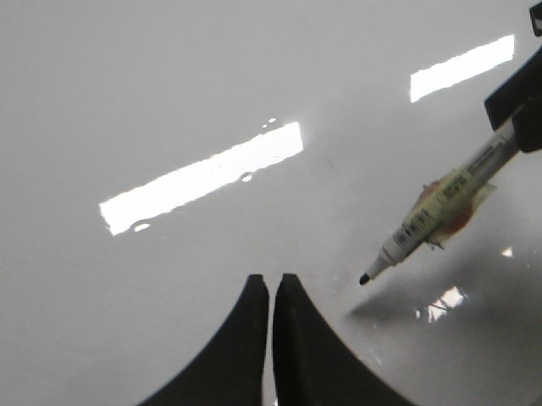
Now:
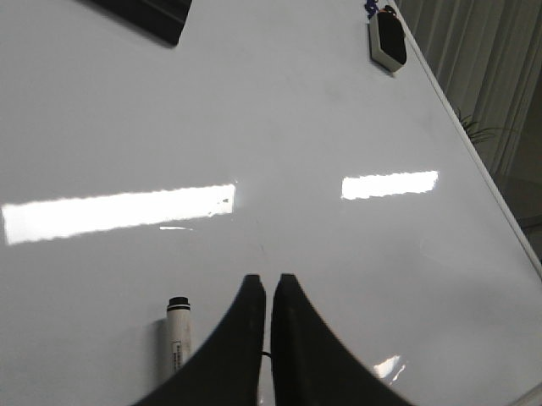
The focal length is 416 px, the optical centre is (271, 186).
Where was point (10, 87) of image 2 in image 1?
[5, 69]
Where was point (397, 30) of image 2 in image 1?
out of view
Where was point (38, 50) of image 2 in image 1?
[22, 22]
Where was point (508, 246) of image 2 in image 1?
out of view
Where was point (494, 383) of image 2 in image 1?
out of view
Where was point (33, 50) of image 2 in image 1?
[17, 23]
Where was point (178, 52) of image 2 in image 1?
out of view
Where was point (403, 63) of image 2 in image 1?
out of view
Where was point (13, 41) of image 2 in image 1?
out of view
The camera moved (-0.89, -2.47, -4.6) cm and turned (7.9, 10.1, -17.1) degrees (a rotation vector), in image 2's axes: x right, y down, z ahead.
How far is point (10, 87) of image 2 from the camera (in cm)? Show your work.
In image 1: (5, 69)
Lens distortion: small
With the camera's turn undone = (5, 69) rotated by (-7.9, -10.1, 17.1) degrees = (-51, 28)
Parallax in x = -51 - 10 = -61 px
Pixels from centre = -51 - 271 = -322 px
Depth = (focal length * move right - pixels from centre * move ahead) / parallax = (416 * (-0.89) - (-322) * (-4.6)) / (-61) = (-370.24 - 1481.2) / (-61) = -1851.44 / (-61) = 30.4 cm
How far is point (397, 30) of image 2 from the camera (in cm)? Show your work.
In image 1: out of view, so can't triangulate
Depth by eye ~ 69.0 cm
